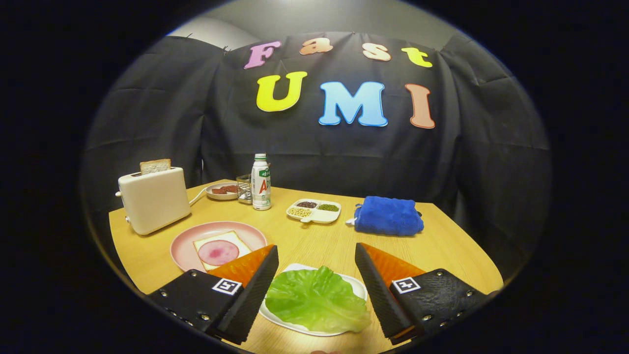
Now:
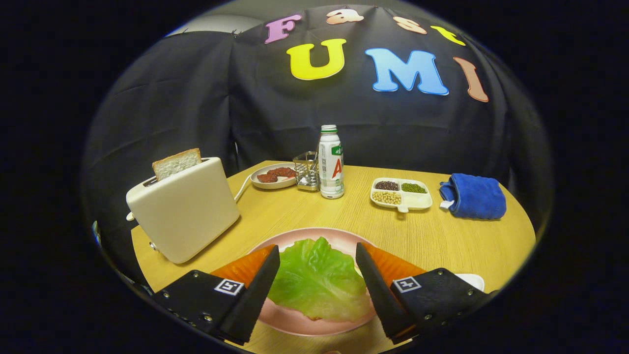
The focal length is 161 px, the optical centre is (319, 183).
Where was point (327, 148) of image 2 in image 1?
[256, 171]
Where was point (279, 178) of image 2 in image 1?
[228, 192]
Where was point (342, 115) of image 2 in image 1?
[290, 145]
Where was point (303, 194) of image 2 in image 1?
[241, 206]
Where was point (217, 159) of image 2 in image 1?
[180, 169]
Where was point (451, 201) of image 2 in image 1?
[355, 218]
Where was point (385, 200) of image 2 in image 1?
[296, 213]
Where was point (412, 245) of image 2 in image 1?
[302, 245]
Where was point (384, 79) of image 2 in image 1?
[329, 113]
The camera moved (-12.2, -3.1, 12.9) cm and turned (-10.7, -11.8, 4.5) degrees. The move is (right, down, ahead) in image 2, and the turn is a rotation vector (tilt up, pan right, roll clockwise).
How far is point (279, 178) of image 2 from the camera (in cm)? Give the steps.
Match in image 1: (228, 192)
Lens distortion: too large to triangulate
Depth ≈ 57.6 cm
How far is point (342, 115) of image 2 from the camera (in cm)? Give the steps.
Match in image 1: (290, 145)
Lens distortion: too large to triangulate
Depth ≈ 65.5 cm
